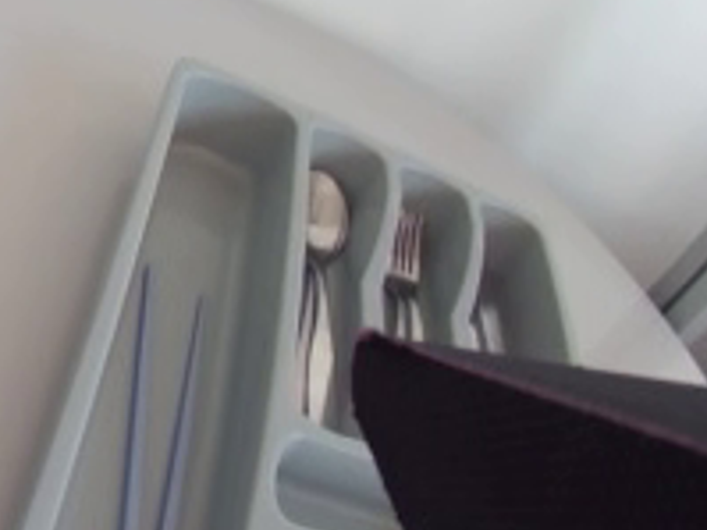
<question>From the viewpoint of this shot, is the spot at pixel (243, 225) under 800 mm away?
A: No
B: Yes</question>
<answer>B</answer>
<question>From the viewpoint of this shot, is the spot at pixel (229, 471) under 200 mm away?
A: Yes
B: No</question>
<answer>B</answer>
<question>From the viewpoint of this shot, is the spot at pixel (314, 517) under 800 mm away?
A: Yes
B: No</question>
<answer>A</answer>
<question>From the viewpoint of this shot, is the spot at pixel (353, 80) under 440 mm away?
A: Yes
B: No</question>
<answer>B</answer>
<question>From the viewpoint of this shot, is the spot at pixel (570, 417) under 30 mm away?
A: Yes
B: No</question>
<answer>B</answer>
